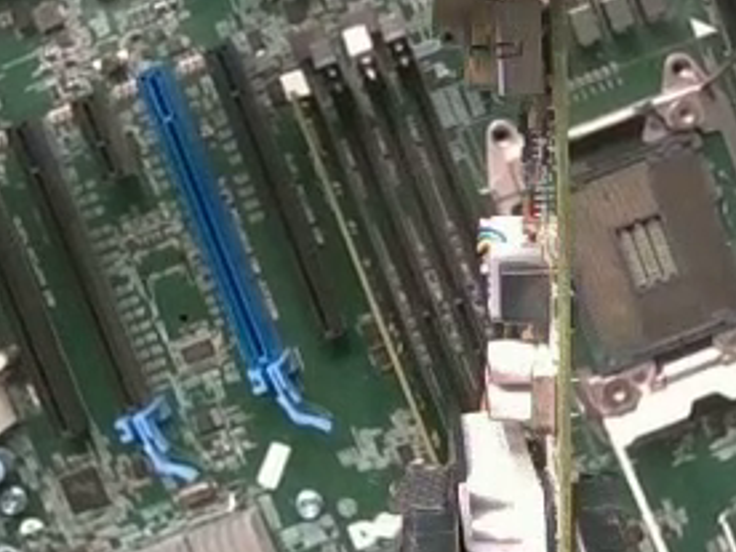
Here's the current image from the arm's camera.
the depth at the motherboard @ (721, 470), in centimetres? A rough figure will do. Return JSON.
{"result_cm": 31}
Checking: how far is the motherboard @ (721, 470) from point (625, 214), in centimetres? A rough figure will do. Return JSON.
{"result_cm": 8}
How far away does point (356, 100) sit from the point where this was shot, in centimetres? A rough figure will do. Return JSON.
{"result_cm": 30}
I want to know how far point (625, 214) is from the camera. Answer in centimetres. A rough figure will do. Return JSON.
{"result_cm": 30}
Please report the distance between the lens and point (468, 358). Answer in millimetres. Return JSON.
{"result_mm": 310}
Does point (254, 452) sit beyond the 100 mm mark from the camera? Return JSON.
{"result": true}
